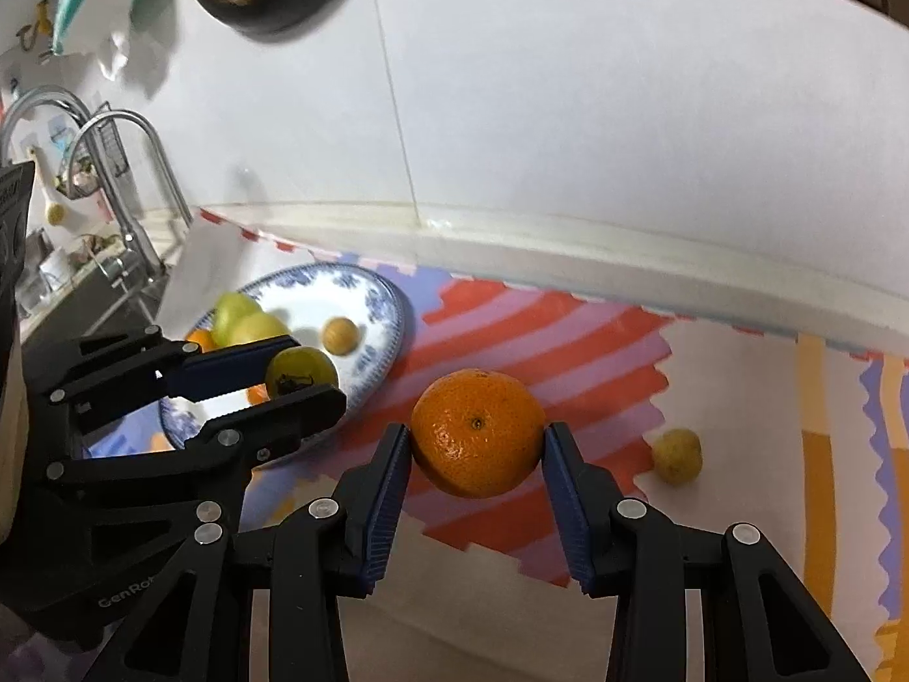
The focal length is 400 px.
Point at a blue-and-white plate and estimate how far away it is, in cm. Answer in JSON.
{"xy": [306, 295], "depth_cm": 34.5}
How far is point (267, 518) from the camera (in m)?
0.190
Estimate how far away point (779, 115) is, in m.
0.159
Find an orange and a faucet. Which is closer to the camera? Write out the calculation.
Orange: at (475, 424), depth ≈ 10.9 cm
Faucet: at (146, 260), depth ≈ 47.4 cm
Depths: 10.9 < 47.4
Answer: orange
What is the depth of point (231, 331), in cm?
27.0
